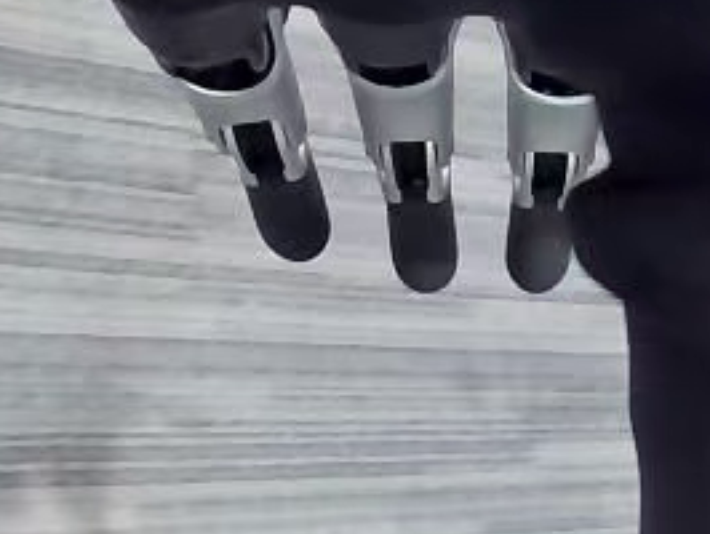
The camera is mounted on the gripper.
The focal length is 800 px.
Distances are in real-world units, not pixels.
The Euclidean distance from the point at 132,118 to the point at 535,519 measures 380 millimetres.
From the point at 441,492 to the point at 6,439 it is 260 millimetres.
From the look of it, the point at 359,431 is 560 millimetres from the camera.
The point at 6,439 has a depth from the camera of 526 millimetres.
